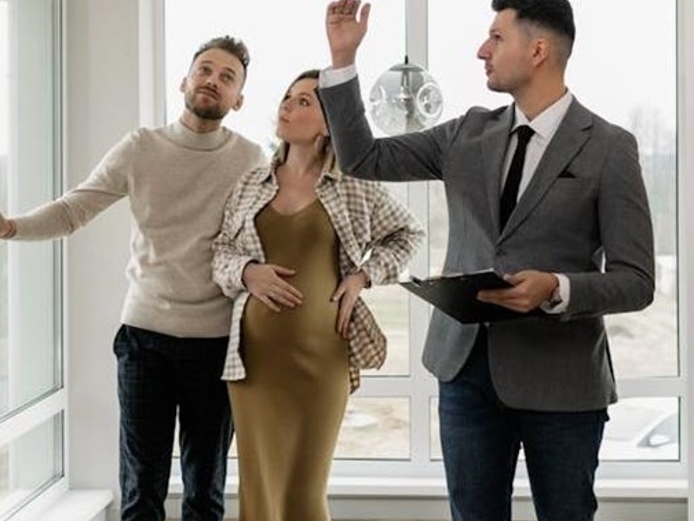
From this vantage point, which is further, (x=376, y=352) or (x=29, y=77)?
(x=29, y=77)

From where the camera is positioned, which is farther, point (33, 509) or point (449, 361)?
point (33, 509)

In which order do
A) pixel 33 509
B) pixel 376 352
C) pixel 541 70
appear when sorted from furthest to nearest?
pixel 33 509 → pixel 376 352 → pixel 541 70

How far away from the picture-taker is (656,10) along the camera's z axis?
16.3 feet

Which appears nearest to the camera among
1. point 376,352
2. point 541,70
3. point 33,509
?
point 541,70

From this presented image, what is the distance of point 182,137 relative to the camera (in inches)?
140

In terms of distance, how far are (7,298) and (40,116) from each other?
710 mm

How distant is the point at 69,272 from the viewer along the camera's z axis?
15.5 ft

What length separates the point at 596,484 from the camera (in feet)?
16.0

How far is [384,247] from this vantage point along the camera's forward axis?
3.62 meters

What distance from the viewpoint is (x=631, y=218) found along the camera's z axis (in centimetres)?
252

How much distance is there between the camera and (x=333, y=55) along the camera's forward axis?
2.56 metres

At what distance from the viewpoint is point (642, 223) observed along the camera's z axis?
2.54 meters

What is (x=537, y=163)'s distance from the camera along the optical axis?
8.58ft

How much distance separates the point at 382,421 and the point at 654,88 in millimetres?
1627

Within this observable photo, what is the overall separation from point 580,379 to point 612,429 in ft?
8.36

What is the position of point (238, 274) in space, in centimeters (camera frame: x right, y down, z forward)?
(-28, 4, 337)

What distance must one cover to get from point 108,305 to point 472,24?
172 cm

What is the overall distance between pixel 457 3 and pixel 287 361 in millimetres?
2097

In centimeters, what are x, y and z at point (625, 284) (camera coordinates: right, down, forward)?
(53, 5, 250)

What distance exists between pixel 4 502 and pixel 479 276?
7.90 feet

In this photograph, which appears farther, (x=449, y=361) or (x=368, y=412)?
(x=368, y=412)

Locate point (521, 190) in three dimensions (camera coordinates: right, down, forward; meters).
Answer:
(0.35, -0.14, 2.61)
